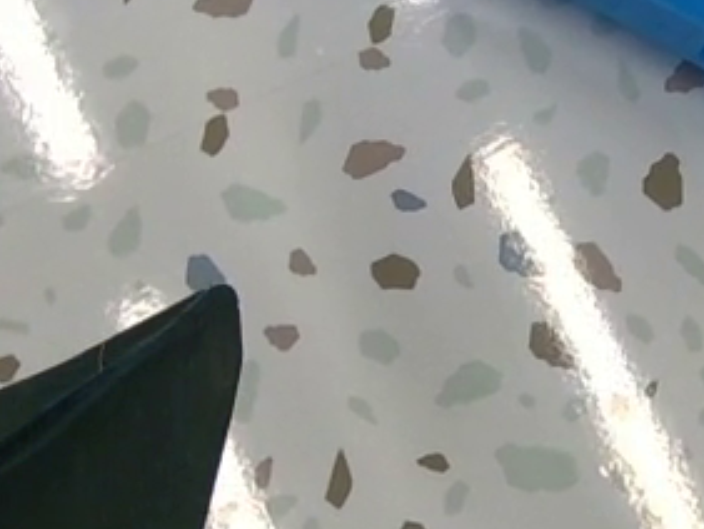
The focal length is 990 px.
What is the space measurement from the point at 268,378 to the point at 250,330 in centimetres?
1.6

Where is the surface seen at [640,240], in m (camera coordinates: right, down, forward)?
(0.099, -0.008, 0.327)

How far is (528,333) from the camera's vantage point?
32.8cm

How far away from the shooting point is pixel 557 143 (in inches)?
12.99

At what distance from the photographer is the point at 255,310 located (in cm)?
33.3

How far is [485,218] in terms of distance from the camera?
33.0 centimetres

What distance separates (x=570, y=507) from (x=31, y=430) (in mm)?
255

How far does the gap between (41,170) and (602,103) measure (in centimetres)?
18.7

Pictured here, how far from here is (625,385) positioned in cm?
32.6

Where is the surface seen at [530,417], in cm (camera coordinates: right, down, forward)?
(6.0, 5.1, 32.7)

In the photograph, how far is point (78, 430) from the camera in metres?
0.108

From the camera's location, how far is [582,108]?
33.0cm

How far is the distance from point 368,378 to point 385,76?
0.101 meters

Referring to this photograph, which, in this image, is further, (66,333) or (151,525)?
(66,333)

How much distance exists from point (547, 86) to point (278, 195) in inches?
3.88

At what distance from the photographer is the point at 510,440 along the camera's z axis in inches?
12.88

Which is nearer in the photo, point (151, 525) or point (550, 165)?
point (151, 525)

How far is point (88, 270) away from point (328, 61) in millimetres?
103

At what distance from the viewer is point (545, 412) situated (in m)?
0.327

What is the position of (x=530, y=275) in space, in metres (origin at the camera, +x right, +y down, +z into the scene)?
(0.060, 0.004, 0.329)

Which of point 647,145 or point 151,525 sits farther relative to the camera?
point 647,145
